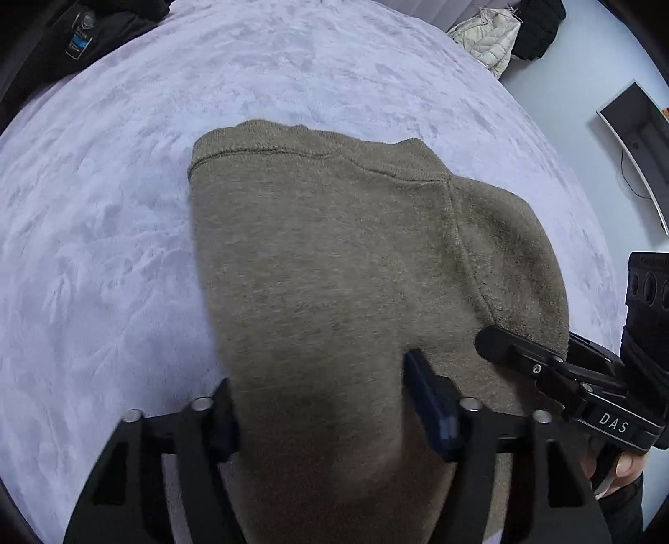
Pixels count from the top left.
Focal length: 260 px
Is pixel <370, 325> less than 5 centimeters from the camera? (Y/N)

N.

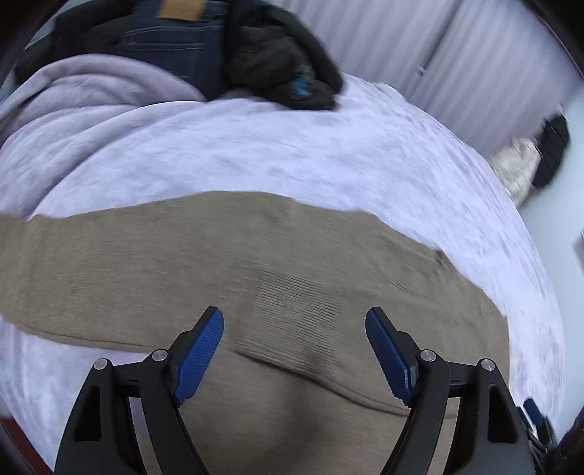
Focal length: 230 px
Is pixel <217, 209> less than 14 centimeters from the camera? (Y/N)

N.

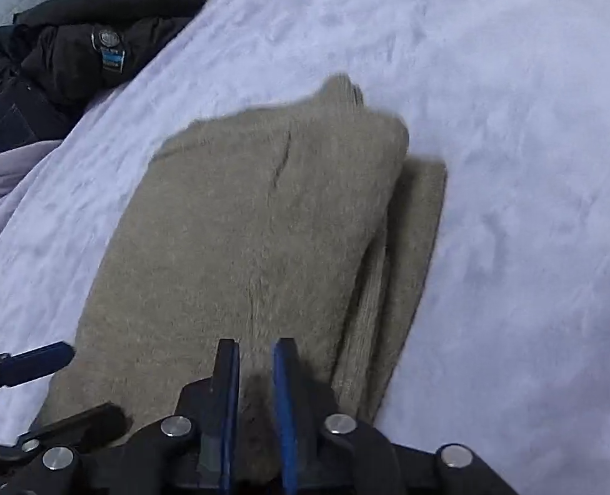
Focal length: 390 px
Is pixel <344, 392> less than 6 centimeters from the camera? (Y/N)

N.

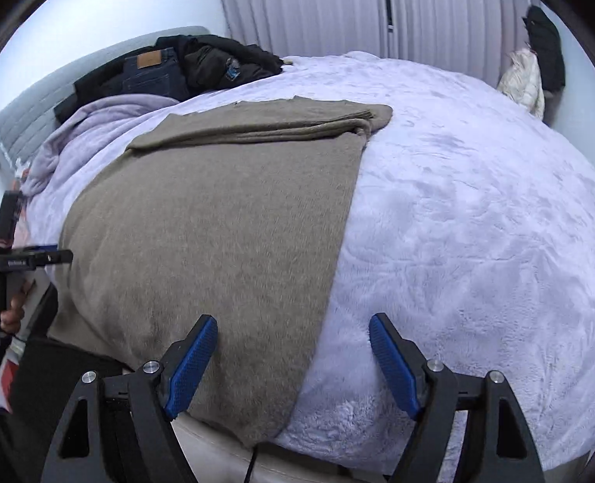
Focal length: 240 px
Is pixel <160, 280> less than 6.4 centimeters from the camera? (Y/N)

N.

